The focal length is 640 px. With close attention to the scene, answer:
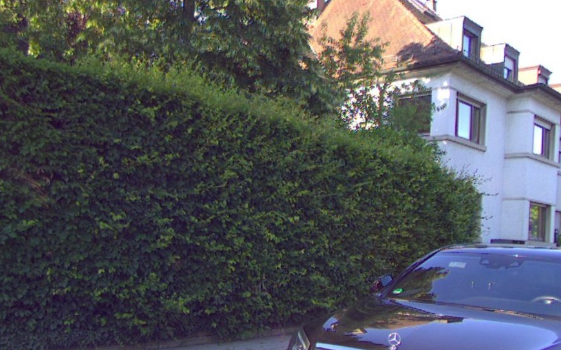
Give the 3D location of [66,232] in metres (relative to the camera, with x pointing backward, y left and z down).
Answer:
(-6.06, 2.10, 0.53)

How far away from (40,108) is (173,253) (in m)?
2.21

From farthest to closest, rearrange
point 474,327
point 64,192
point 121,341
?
point 121,341 > point 64,192 > point 474,327

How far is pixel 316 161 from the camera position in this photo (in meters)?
9.38

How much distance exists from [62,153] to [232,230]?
262 centimetres

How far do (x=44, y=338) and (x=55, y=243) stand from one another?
0.95 m

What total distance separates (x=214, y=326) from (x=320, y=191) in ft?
8.08

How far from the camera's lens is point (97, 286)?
20.8 ft

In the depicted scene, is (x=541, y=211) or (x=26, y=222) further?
(x=541, y=211)

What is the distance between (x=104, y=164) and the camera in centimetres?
633

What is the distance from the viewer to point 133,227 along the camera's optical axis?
667 centimetres

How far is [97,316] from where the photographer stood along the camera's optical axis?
21.6 feet

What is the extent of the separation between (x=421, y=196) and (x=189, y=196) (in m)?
5.94

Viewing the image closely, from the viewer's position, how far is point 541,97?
25.6m

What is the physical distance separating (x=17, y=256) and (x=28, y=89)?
1530 millimetres

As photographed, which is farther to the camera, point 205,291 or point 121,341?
point 205,291

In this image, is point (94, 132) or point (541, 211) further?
point (541, 211)

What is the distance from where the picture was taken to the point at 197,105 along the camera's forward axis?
24.1 feet

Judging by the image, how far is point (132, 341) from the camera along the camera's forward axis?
695 cm

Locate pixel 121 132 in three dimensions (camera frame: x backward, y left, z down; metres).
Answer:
(-6.54, 1.64, -0.44)

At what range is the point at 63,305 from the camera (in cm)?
615

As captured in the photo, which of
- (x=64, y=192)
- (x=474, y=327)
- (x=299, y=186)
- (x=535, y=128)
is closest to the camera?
(x=474, y=327)

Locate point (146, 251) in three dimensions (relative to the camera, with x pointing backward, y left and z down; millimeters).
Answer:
(-6844, 1451, 789)
